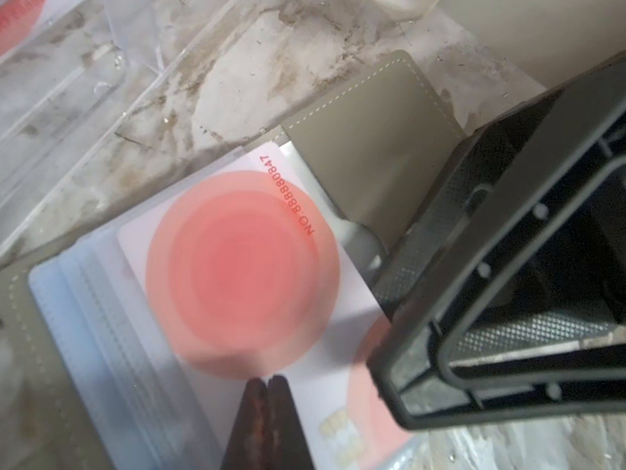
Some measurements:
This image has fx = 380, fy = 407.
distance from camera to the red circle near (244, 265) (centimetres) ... 10.7
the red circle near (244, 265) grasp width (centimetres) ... 5.3
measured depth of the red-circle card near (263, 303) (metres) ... 0.105
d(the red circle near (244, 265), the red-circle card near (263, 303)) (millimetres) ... 11
